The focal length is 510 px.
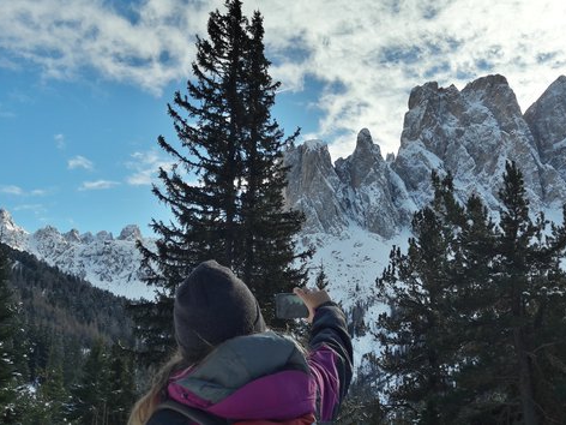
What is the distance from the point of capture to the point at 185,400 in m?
1.52

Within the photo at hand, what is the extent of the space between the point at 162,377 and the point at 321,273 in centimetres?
1631

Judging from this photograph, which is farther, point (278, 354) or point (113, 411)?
point (113, 411)

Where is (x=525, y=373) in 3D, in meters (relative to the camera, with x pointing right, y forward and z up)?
(6.46, 13.14, -4.29)

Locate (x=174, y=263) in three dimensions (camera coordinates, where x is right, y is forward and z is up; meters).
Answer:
(-2.57, 12.26, -1.21)

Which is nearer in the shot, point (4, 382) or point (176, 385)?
point (176, 385)

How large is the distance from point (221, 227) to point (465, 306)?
7414 mm

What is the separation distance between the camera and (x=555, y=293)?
44.4ft

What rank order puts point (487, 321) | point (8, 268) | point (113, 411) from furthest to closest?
point (113, 411)
point (8, 268)
point (487, 321)

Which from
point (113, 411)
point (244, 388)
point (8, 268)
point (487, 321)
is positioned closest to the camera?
point (244, 388)

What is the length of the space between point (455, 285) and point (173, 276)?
7980mm

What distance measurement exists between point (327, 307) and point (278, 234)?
30.0 feet

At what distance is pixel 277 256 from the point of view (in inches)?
465

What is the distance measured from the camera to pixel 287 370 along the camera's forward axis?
1.59m

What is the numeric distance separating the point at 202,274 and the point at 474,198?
1518cm

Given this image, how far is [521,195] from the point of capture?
1453 centimetres

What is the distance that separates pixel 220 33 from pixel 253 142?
8.99ft

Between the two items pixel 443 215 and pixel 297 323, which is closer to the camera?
pixel 297 323

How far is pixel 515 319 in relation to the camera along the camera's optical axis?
42.4 feet

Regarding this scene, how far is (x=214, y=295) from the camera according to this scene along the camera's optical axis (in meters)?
1.84

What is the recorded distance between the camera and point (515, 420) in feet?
46.5

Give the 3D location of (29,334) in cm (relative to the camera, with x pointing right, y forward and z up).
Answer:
(-3274, 6791, -1576)

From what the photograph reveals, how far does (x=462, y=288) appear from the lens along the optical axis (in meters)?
14.9
